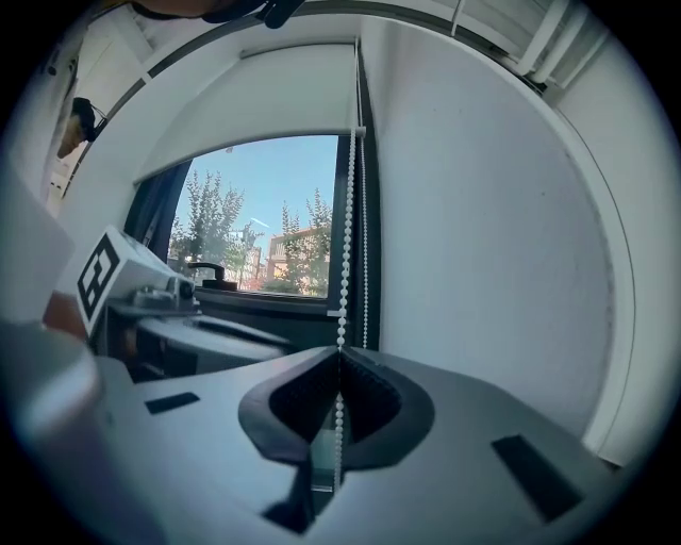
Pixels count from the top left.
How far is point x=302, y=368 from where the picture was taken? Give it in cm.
I'd say 7.3 cm.

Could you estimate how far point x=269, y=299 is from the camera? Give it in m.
Somewhere near 0.273 m.

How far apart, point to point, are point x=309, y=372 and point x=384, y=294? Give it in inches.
Close to 7.3 in.

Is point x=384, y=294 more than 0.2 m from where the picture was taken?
Yes.

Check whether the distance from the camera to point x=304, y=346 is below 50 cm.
Yes.

